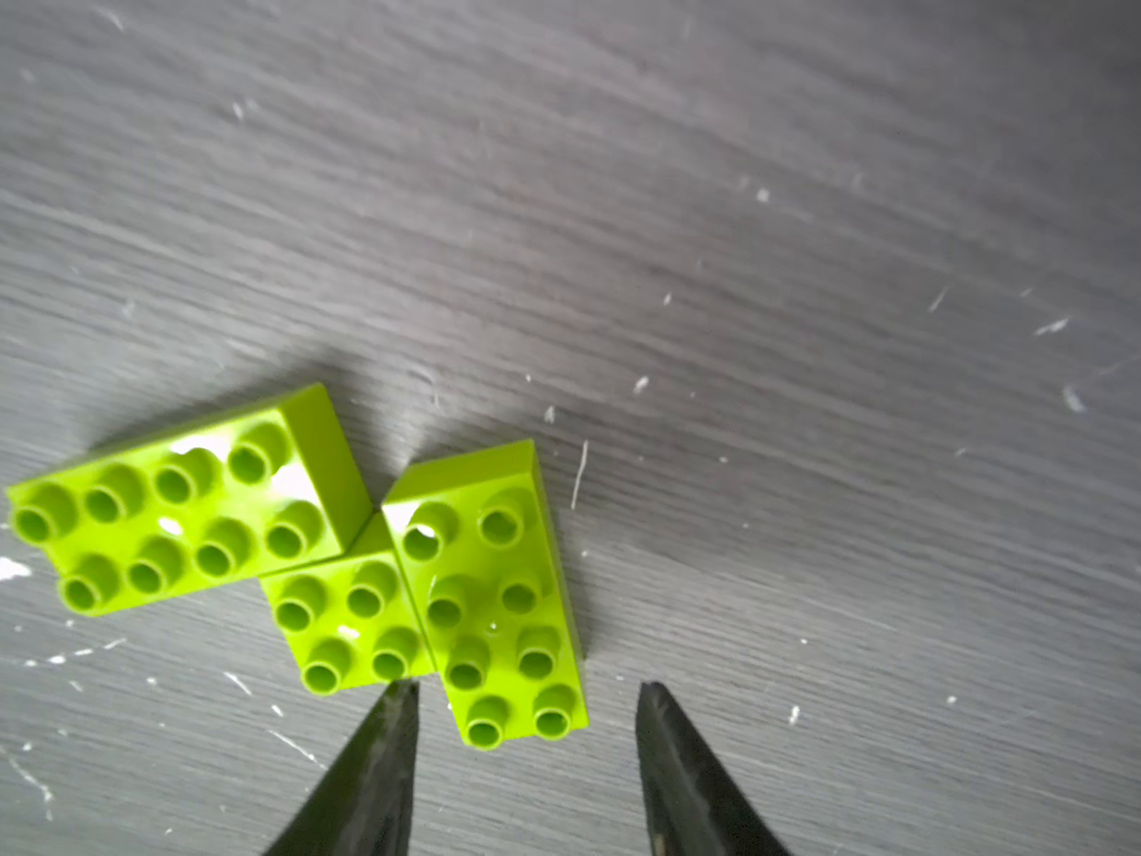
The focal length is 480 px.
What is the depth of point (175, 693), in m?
0.14
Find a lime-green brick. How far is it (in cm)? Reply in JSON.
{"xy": [235, 497], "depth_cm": 9.6}
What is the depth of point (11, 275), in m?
0.10
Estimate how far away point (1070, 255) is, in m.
0.10
